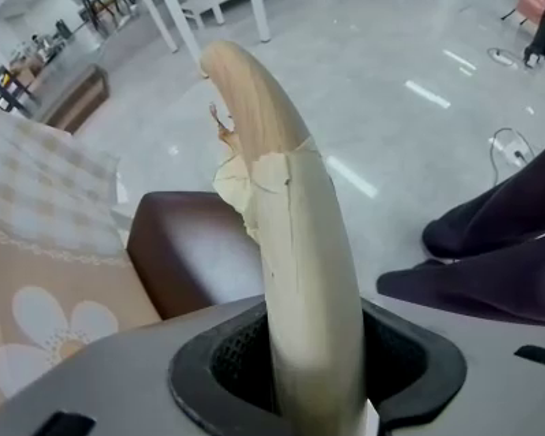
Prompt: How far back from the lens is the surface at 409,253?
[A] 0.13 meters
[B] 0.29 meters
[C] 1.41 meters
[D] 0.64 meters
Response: [D] 0.64 meters

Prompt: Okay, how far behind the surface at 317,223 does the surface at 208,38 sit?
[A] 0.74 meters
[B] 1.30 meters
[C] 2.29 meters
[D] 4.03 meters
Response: [B] 1.30 meters

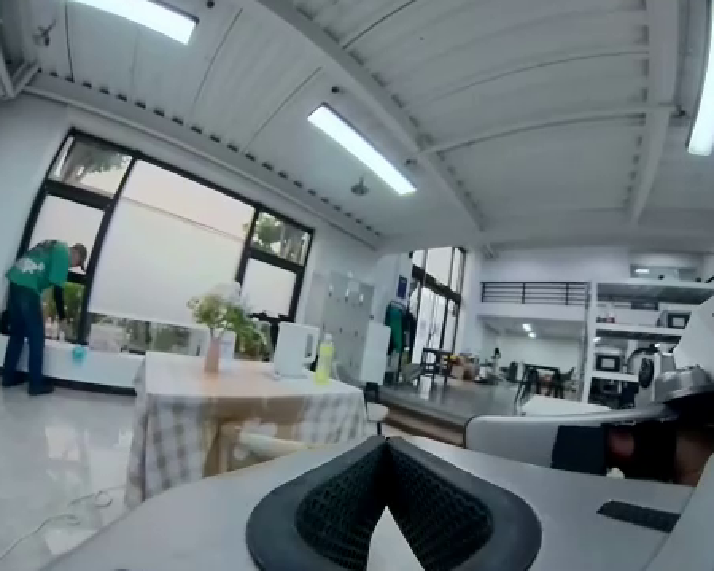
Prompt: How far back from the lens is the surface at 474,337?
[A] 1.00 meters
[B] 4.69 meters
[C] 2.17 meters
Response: [B] 4.69 meters

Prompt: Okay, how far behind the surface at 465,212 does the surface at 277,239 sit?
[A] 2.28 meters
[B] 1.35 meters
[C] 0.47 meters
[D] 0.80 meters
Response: [D] 0.80 meters

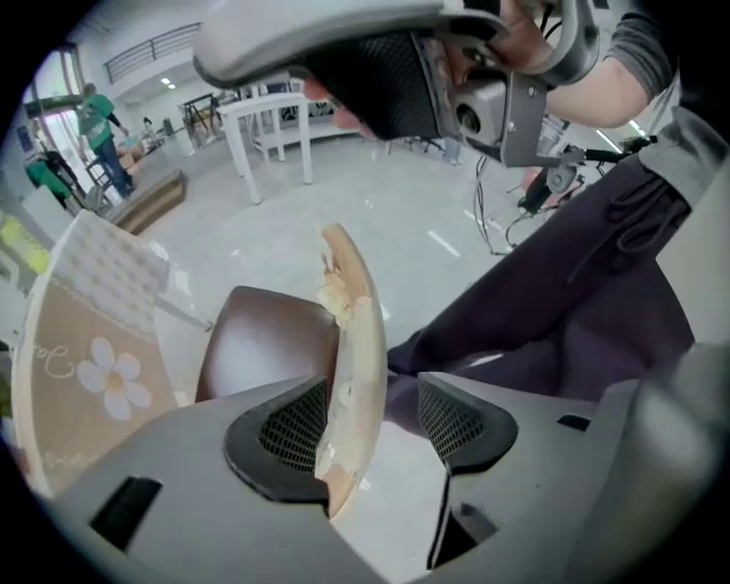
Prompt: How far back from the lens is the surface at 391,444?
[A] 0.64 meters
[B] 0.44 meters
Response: [A] 0.64 meters

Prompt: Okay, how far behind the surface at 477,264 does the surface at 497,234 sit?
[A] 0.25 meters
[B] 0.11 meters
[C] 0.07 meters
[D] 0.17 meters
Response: [A] 0.25 meters

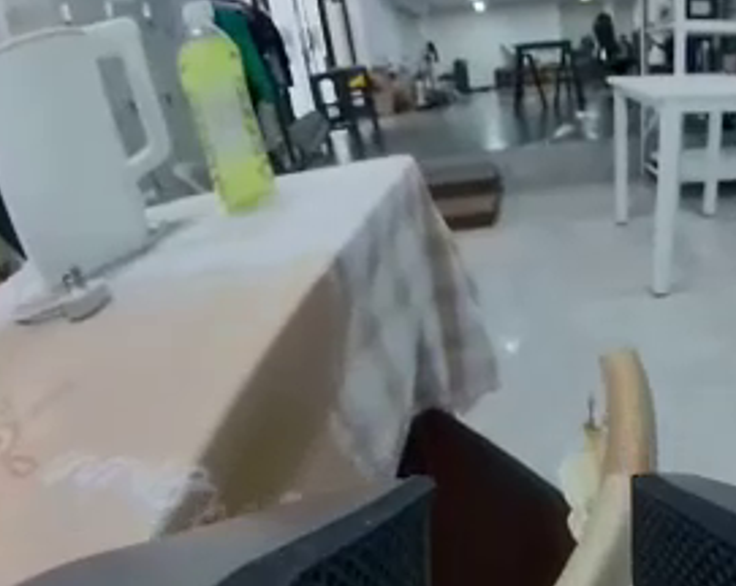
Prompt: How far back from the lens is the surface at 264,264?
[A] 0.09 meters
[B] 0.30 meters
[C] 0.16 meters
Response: [B] 0.30 meters

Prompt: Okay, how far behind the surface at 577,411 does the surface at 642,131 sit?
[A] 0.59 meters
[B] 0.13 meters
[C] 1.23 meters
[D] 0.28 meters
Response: [C] 1.23 meters

